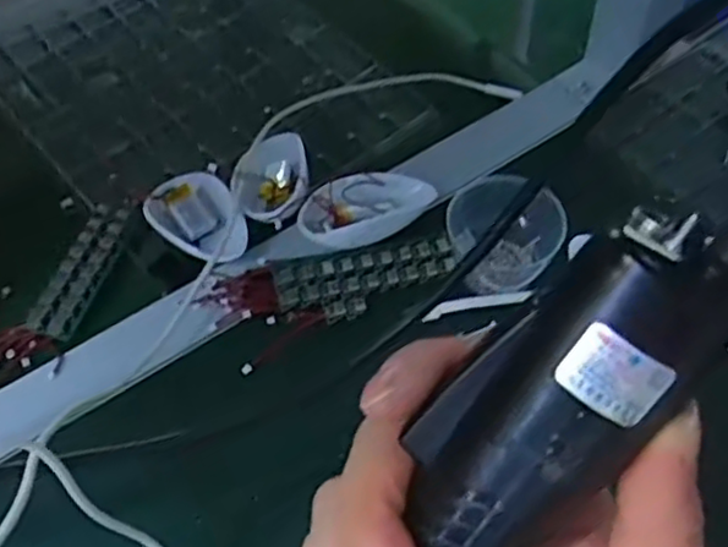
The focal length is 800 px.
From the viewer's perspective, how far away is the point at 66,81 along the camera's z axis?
1.949ft

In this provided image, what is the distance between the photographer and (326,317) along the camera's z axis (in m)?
0.46

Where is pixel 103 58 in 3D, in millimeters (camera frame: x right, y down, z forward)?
(-199, -164, 609)

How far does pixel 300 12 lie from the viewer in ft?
2.11

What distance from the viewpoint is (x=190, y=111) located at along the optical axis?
574 mm

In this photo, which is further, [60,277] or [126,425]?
[60,277]

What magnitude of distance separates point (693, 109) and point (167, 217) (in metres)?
0.35

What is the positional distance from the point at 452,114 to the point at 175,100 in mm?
202

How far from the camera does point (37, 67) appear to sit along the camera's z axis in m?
0.60

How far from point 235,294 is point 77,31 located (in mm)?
294

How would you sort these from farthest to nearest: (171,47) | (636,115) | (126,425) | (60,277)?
(171,47) → (636,115) → (60,277) → (126,425)

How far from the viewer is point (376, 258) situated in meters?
0.48

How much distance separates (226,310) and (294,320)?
0.04 metres

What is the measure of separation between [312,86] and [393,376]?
420mm

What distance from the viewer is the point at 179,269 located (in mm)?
497

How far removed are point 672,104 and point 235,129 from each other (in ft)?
0.98

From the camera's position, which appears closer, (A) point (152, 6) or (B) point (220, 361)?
(B) point (220, 361)

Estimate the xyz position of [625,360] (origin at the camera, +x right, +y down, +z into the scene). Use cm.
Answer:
(5.6, 1.8, 17.0)

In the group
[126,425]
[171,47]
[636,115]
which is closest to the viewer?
[126,425]

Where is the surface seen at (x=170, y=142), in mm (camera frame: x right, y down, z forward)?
(-136, -92, 561)

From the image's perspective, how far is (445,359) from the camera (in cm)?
20.8

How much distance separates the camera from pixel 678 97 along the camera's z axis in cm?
54.3

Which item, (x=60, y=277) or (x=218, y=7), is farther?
(x=218, y=7)
